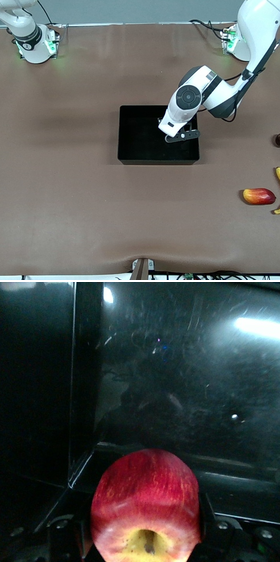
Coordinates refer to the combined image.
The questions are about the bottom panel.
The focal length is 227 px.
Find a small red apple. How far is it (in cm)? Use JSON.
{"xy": [145, 506], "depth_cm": 11.7}
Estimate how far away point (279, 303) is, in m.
0.173
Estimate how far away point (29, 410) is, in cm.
14.9
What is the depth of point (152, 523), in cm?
11.7
